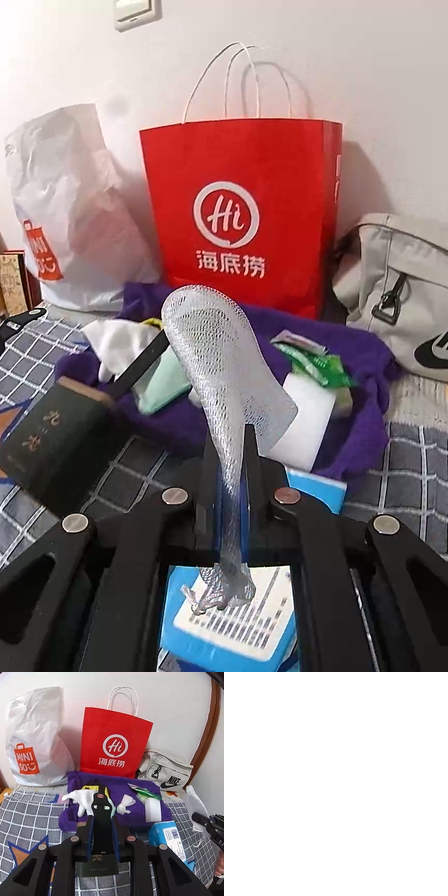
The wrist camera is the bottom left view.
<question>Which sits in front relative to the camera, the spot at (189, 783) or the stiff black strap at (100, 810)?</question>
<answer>the stiff black strap at (100, 810)</answer>
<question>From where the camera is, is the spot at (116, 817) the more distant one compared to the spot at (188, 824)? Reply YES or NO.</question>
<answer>NO</answer>
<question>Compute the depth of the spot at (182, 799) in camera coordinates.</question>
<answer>49.1 cm</answer>
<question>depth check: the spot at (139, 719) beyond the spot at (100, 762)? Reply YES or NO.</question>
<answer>NO</answer>
